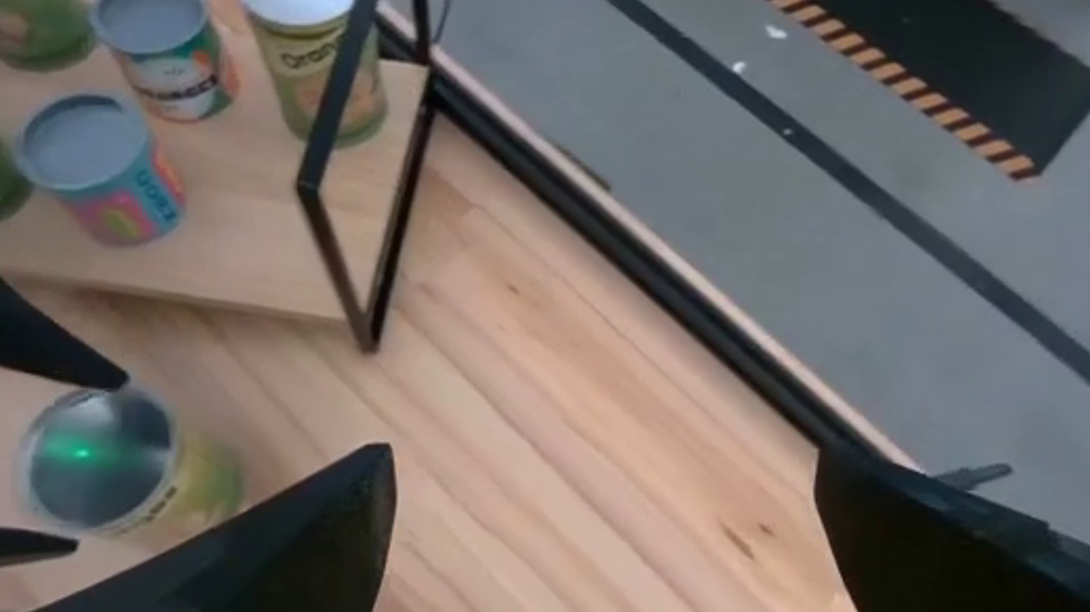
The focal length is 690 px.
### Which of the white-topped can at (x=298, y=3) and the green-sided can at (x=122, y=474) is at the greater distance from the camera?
white-topped can

